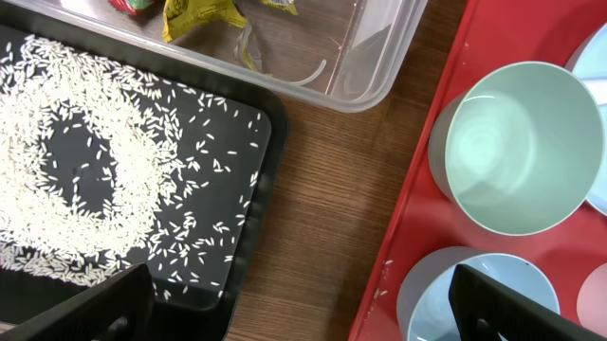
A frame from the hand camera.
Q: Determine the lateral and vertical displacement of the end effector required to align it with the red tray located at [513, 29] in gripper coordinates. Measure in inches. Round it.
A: The in-plane displacement from the gripper axis to the red tray located at [513, 29] amounts to 7 inches right and 3 inches up.
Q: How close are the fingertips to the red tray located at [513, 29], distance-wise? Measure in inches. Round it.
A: The separation between the fingertips and the red tray located at [513, 29] measures 11 inches.
